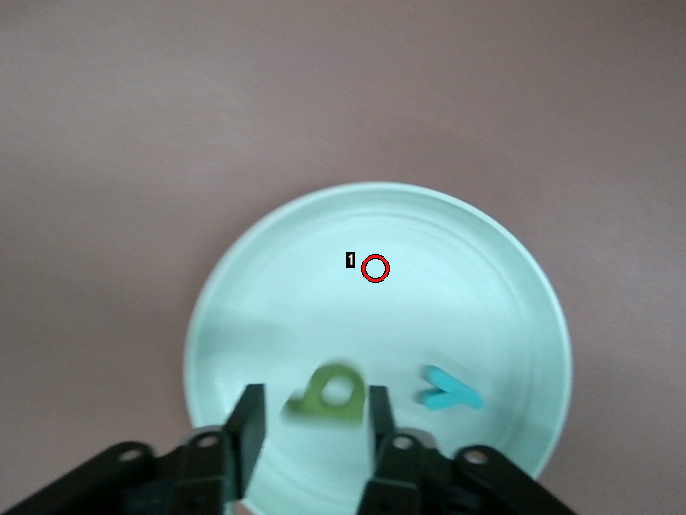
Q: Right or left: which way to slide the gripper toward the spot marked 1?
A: Right.
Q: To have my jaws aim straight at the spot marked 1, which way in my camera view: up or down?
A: Up.
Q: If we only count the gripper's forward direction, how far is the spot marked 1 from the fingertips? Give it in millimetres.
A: 75 millimetres.
